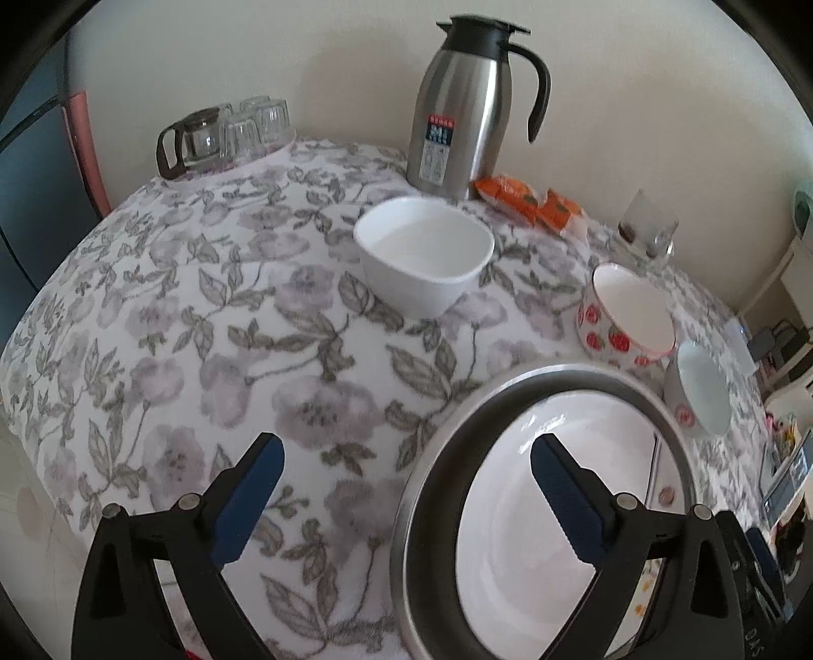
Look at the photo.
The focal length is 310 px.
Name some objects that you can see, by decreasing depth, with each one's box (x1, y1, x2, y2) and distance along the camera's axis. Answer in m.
clear drinking glass: [239, 95, 271, 113], 0.392 m
clear drinking glass: [252, 99, 290, 145], 0.388 m
clear drinking glass: [222, 114, 264, 158], 0.368 m
orange snack packet: [475, 175, 587, 243], 0.360 m
glass teapot: [156, 106, 231, 180], 0.348 m
clear drinking glass: [613, 189, 679, 268], 0.315 m
white bowl: [354, 197, 494, 318], 0.305 m
strawberry print bowl: [576, 263, 676, 370], 0.237 m
round metal tray: [390, 360, 696, 660], 0.141 m

